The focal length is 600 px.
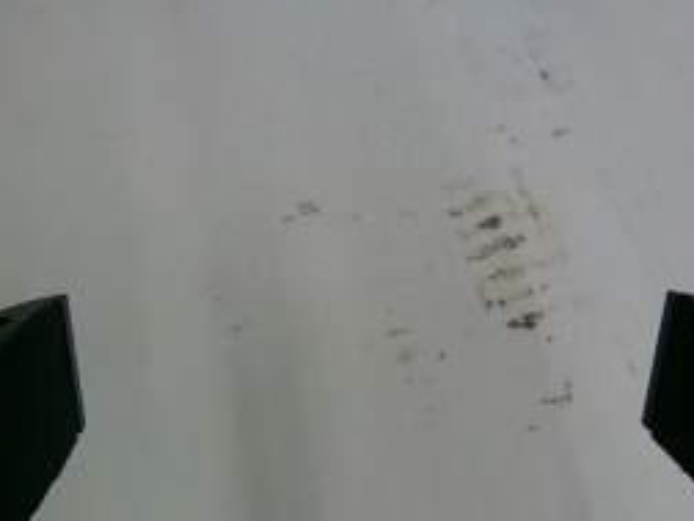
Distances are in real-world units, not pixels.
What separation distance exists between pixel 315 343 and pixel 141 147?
0.117 meters

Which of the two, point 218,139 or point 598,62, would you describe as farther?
point 598,62

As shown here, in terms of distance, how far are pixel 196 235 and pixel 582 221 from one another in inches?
6.76

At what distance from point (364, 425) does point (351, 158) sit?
11.8 cm

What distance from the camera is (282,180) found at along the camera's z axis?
0.267 metres

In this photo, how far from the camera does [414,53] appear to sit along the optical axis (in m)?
0.298

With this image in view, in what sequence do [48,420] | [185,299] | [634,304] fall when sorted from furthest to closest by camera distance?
[634,304]
[185,299]
[48,420]

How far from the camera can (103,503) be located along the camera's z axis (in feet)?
0.696

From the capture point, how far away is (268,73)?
0.284 meters

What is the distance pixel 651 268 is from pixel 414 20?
0.162m

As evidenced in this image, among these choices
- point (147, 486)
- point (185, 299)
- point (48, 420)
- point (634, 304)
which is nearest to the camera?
point (48, 420)

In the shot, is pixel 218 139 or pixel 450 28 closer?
pixel 218 139

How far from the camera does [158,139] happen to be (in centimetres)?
26.5

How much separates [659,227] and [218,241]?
0.198 meters

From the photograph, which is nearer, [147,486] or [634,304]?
[147,486]

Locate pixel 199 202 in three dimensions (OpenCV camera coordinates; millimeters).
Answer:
(-65, -25, 258)

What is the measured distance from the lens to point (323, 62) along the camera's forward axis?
290 mm

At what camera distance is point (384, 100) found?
287 millimetres

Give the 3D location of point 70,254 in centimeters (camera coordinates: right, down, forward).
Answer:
(-11.6, -0.2, 24.2)

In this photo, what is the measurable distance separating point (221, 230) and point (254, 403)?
7.5 cm

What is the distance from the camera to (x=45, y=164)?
0.254 m

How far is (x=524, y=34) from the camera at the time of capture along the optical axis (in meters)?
0.311

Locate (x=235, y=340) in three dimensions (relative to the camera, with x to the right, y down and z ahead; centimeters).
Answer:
(-4.6, 3.2, 24.0)
